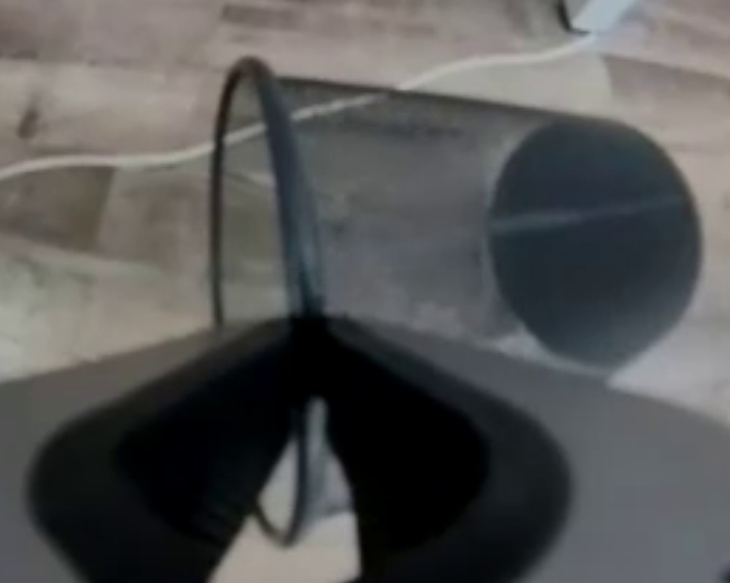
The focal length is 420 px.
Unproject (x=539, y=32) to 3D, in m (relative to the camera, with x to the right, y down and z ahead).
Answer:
(0.223, -0.290, 0.427)

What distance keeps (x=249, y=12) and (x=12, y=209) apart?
0.337 meters

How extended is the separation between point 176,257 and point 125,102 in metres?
0.174

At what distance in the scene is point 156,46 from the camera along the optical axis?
364mm

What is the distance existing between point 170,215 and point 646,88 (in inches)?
22.46

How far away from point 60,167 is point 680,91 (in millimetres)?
744

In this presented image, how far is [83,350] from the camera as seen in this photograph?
356 millimetres

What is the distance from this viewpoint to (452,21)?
412 mm

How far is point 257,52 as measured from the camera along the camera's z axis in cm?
38.0

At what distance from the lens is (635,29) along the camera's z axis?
0.448m

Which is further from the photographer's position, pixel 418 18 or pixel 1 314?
pixel 418 18

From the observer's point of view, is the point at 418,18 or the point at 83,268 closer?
the point at 83,268

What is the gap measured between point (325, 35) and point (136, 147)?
0.237 meters

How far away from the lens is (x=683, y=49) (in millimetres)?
458

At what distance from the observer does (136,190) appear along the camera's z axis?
0.363 meters

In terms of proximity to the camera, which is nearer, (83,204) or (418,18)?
(83,204)

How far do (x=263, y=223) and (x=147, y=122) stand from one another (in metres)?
0.162

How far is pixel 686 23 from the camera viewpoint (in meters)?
0.463

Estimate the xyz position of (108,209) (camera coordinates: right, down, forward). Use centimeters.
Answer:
(-24.4, -6.3, 35.9)

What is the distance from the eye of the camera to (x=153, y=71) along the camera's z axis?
1.193 feet

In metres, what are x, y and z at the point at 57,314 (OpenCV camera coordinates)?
(-0.280, 0.042, 0.352)
